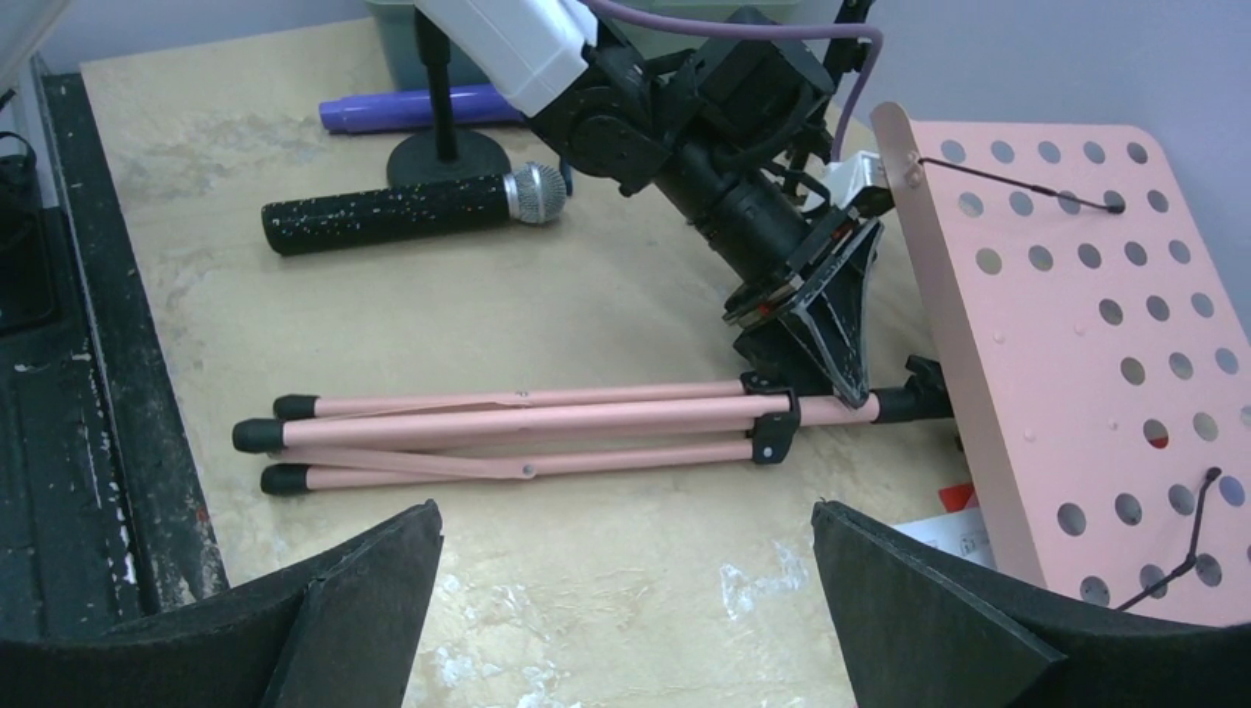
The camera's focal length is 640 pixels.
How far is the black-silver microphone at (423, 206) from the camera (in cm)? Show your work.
Real size ≈ 23.2 cm
Edges: (264, 227), (566, 189)
Apparent size = √((566 - 264)² + (227 - 189)²) = 304 px
Depth = focal length × real size / apparent size = 640 × 23.2 / 304 = 48.8 cm
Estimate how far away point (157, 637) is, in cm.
6.5
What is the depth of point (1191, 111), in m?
0.481
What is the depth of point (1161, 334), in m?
0.444
